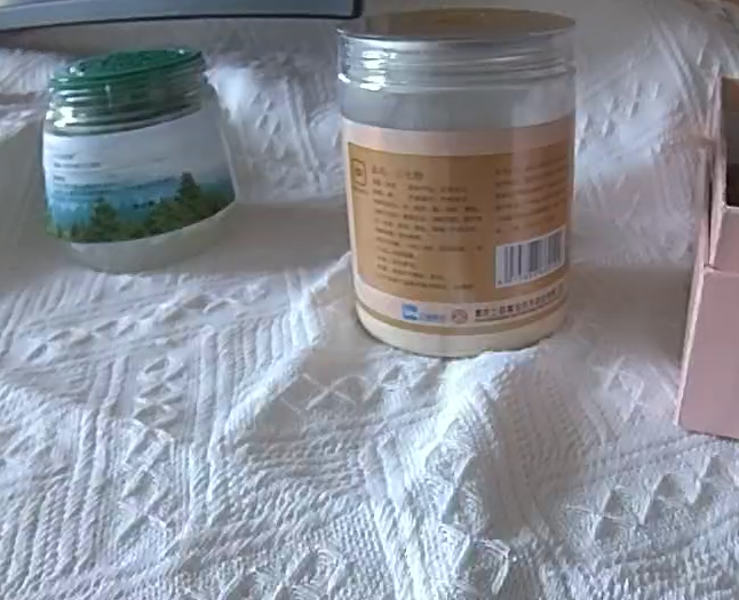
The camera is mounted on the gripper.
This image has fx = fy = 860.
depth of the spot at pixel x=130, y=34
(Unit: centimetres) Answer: Looks like 51 cm.
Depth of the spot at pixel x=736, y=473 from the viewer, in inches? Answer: I'd estimate 8 in.
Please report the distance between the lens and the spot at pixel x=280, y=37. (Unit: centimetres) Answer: It's about 49 cm away.
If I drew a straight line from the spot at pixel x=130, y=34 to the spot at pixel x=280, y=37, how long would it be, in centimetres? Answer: I'd say 10 cm.
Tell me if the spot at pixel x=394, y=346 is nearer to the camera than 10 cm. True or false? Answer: False.
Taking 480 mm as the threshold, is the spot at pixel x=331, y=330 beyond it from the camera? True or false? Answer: False.
